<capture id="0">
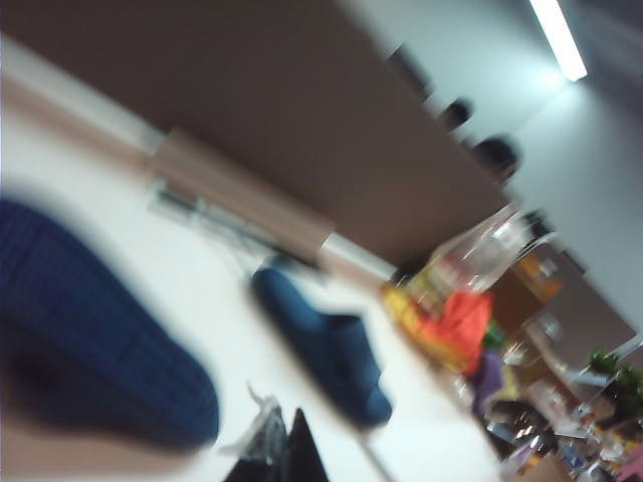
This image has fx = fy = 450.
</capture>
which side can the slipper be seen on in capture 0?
left
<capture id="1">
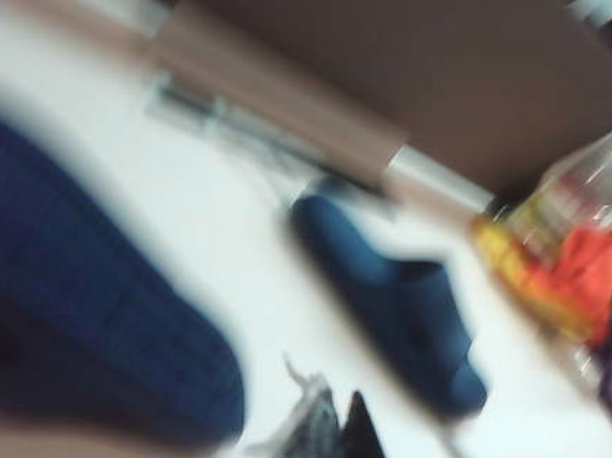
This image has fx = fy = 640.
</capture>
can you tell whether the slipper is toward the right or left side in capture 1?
left
